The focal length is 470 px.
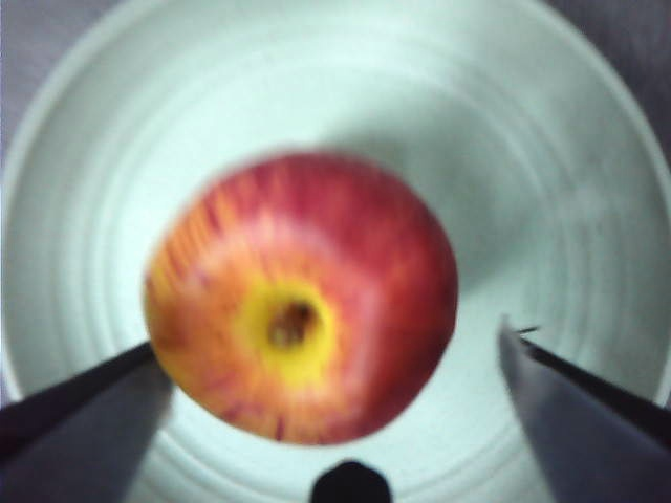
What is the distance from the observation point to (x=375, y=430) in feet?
0.332

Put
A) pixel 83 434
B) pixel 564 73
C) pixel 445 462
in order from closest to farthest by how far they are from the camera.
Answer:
pixel 83 434 < pixel 564 73 < pixel 445 462

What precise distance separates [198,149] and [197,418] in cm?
9.2

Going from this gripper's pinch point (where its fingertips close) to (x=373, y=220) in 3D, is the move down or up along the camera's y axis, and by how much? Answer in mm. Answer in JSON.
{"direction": "up", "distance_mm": 31}

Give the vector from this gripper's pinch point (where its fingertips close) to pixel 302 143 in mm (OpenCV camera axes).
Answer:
(-13, -60, 18)

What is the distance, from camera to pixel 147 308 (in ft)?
0.328

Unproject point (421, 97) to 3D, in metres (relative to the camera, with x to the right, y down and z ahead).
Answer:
(0.024, -0.047, 0.146)

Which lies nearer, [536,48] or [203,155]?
[536,48]

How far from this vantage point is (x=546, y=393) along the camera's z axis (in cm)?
10.9

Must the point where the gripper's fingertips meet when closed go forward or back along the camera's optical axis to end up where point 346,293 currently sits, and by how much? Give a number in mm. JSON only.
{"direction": "back", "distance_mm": 43}

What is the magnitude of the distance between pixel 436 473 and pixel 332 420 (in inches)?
2.97

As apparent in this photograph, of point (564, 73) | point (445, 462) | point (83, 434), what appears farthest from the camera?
point (445, 462)

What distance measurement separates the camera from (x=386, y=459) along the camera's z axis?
15.9 cm

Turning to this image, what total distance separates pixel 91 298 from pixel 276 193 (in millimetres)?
102

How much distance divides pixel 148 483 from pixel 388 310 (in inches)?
4.73

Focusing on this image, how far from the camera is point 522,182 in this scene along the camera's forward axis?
0.145m

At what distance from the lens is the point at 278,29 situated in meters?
0.148

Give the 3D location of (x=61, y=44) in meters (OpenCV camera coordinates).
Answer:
(-0.097, -0.071, 0.163)

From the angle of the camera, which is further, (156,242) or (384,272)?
(156,242)

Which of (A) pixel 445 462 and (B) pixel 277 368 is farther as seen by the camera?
(A) pixel 445 462

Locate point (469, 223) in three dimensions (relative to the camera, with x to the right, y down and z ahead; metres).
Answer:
(0.040, -0.008, 0.150)

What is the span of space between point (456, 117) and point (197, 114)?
8.3cm

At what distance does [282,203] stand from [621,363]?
115 millimetres

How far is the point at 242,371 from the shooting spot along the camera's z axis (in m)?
0.096

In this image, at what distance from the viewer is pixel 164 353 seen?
0.327 feet

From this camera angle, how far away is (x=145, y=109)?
0.150 meters

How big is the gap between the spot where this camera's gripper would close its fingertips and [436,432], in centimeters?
5.2
